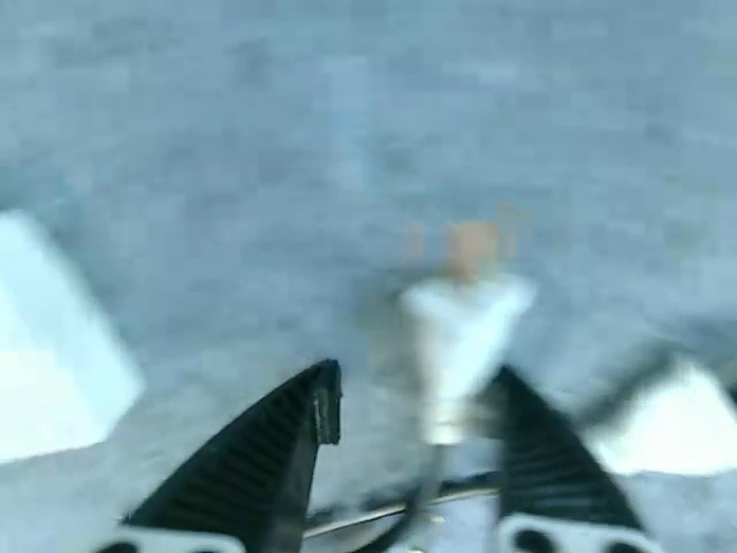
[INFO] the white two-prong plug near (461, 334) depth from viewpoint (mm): 102
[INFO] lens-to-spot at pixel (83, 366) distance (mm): 102
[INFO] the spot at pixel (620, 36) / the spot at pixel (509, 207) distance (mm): 30
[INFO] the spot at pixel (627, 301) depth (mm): 97
